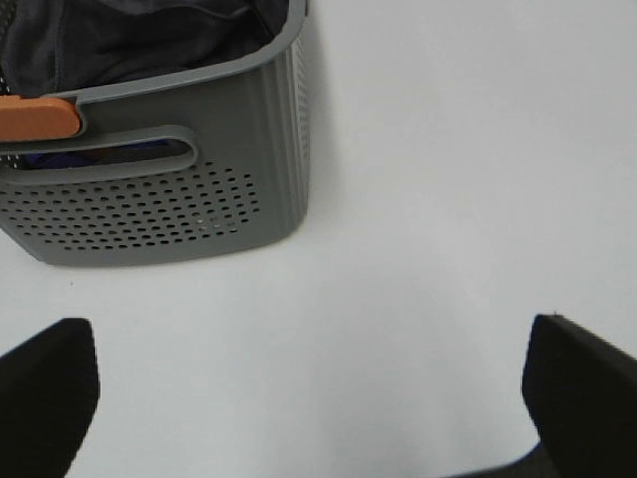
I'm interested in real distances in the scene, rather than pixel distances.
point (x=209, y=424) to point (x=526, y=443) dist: 0.201 meters
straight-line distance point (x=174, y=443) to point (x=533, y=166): 0.352 meters
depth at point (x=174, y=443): 0.362 meters
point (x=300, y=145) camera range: 0.385 meters
